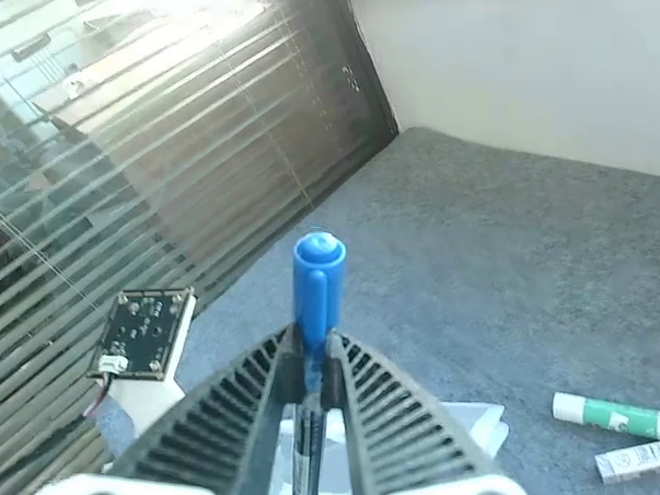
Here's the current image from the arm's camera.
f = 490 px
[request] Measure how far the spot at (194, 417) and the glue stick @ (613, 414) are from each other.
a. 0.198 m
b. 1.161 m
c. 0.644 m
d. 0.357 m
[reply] d.
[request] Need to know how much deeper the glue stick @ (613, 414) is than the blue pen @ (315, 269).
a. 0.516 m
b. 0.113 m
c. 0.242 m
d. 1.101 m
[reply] c.
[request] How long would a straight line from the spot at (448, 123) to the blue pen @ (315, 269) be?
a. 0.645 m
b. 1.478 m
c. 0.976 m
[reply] a.
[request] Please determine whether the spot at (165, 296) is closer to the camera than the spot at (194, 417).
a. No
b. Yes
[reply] a.
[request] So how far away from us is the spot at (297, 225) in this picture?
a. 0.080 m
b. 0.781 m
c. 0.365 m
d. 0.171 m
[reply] b.
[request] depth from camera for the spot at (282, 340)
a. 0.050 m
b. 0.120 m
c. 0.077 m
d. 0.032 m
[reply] b.
